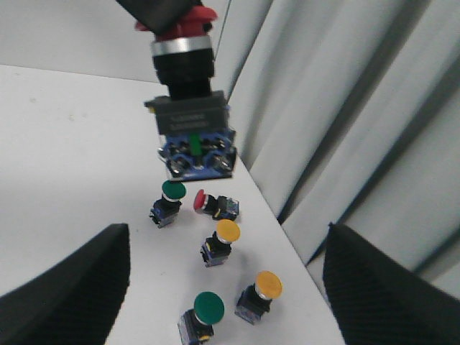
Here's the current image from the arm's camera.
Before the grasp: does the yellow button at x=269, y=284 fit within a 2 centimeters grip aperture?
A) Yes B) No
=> B)
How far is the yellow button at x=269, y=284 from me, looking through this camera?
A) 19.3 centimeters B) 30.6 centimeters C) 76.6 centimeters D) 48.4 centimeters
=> D)
